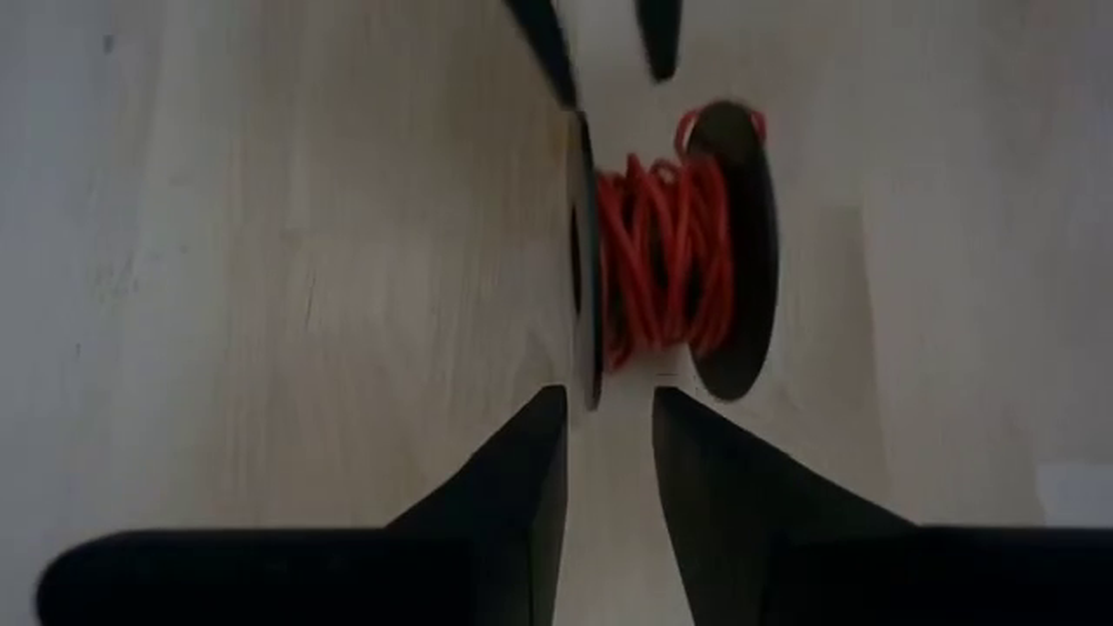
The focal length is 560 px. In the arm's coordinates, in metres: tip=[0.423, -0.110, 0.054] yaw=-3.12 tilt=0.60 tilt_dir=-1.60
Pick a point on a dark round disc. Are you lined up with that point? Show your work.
Dark round disc: pixel (724, 138)
Where the gripper would land if lowered vertically: (591, 430)
Error right in the picture ≈ 0.024 m
Error up in the picture ≈ 0.057 m
Picture right, in the arm's axes = (cos(yaw), sin(yaw)) = (cos(-3.12), sin(-3.12)) = (-1.000, -0.022)
Picture up, in the arm's axes = (-sin(yaw), cos(yaw)) = (0.022, -1.000)
Move = error right * picture right + error up * picture up = 0.024 * (-1.000, -0.022) + 0.057 * (0.022, -1.000) = (-0.023, -0.058) m
Target = tip + move = (0.423, -0.110) + (-0.023, -0.058) = (0.400, -0.168) m
Distance to move = sqrt((-0.023)^2 + (-0.058)^2) = 0.062 m
Lined up (within 0.02 m)? 0.062 >= 0.02, so no
